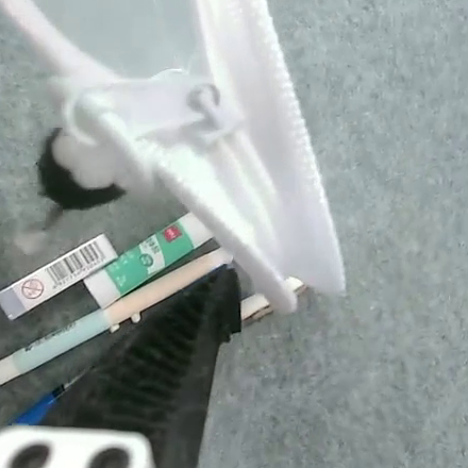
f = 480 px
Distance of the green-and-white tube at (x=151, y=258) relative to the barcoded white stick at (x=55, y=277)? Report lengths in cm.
~5 cm

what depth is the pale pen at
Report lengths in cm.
~26 cm

